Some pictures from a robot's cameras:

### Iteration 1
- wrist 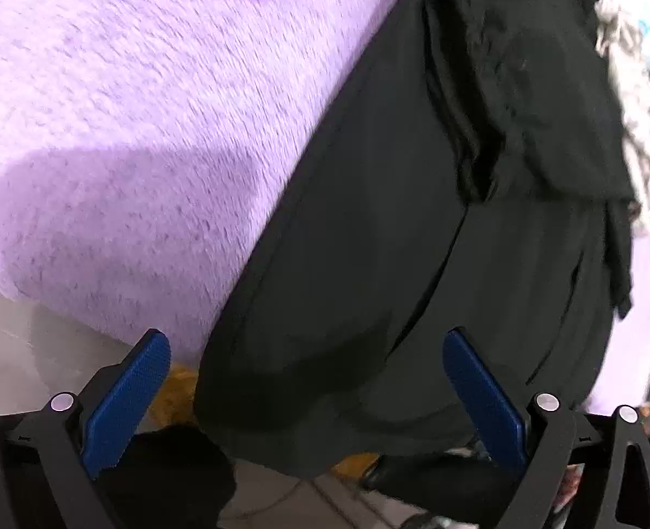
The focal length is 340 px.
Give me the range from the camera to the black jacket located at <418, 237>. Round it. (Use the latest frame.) 14 cm

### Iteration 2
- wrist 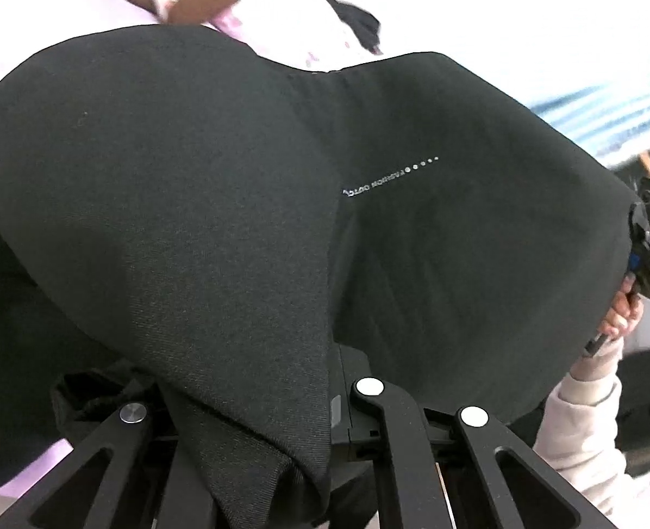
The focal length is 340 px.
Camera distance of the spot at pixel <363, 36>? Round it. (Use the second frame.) 99 cm
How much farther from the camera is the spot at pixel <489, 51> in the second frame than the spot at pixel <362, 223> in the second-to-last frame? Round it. 105 cm
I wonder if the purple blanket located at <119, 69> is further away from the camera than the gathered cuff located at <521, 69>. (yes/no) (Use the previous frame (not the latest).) no
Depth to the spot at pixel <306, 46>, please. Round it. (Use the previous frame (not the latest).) 11 cm
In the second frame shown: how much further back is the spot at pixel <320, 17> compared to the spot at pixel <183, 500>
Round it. 79 cm
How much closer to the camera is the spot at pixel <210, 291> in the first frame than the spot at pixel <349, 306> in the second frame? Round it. 7 cm
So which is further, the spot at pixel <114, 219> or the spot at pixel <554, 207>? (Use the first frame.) the spot at pixel <554, 207>
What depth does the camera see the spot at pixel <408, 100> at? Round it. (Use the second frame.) 19 cm
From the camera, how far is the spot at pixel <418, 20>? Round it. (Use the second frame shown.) 108 cm
